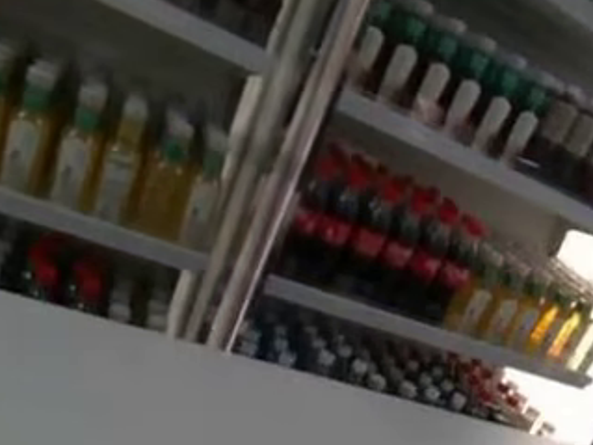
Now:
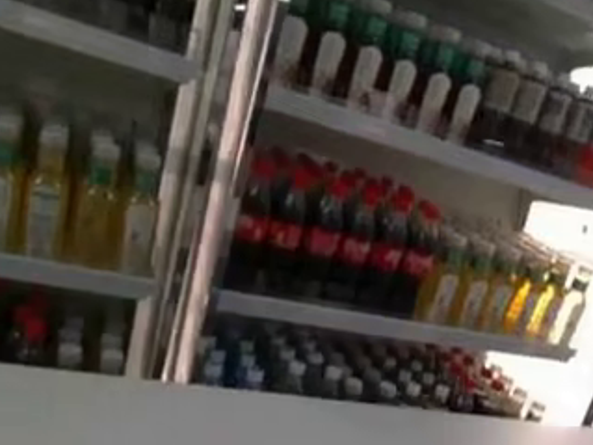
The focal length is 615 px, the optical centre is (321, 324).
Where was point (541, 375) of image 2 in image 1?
[555, 398]
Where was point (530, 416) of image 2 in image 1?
[540, 434]
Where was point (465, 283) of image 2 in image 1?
[496, 300]
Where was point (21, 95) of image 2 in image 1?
[105, 67]
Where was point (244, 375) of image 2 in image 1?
[276, 357]
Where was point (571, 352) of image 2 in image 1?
[587, 380]
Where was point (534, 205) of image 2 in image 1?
[570, 234]
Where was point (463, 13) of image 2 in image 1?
[531, 42]
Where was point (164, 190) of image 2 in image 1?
[225, 172]
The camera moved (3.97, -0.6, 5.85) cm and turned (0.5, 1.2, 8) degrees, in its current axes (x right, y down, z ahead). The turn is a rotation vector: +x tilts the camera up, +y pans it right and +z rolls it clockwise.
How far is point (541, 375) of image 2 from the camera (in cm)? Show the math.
Match in image 1: (555, 398)
Lens distortion: small
Without the rotation = (555, 398) rotated by (-0.5, -1.2, -8) degrees = (549, 371)
Disparity in x = 549 - 541 = 8 px, too small to triangulate
Estimated depth ≈ 185.1 cm
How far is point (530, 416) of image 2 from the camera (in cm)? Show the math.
Match in image 1: (540, 434)
Lens distortion: small
Without the rotation = (540, 434) rotated by (-0.5, -1.2, -8) degrees = (539, 408)
Disparity in x = 539 - 530 = 9 px, too small to triangulate
Estimated depth ≈ 145.7 cm
